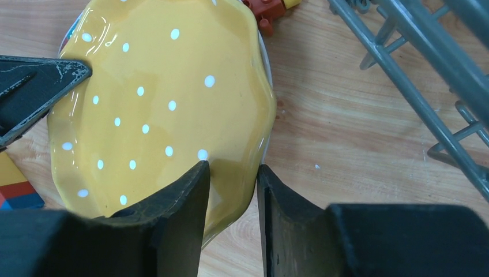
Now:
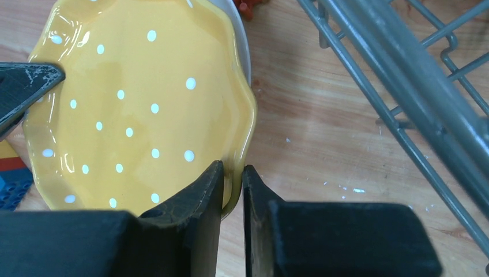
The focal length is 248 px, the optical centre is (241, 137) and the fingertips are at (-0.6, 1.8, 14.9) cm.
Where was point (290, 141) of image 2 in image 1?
[320, 167]
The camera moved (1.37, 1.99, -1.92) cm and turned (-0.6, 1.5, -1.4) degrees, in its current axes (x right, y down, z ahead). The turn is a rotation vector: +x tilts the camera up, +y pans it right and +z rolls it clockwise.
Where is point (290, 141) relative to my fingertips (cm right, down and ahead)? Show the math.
Same point in image 1: (320, 167)
Lens distortion: small
With the camera's turn undone = (320, 167) rotated by (0.6, -1.5, 1.4) degrees = (312, 166)
Shift in y = 166 - 141 = 25 px
Pixels from centre = 166 - 137 = 29 px
Depth = (focal length * move down - pixels from centre * move ahead) / shift = (248 * 1.99 - 29 * (-1.92)) / 25 = (493.52 - (-55.68)) / 25 = 549.2 / 25 = 22.0 cm
Right of the camera = (x - centre x) * depth / focal length = (290 - 241) * 22.0 / 248 = 4.3 cm
Down from the camera = (y - centre y) * depth / focal length = (141 - 137) * 22.0 / 248 = 0.4 cm
Offset = (right, down, depth) - fingertips = (4.3, 0.4, 22.0) - (-0.6, 1.8, 14.9) = (4.9, -1.4, 7.1) cm
Between the fingers? no
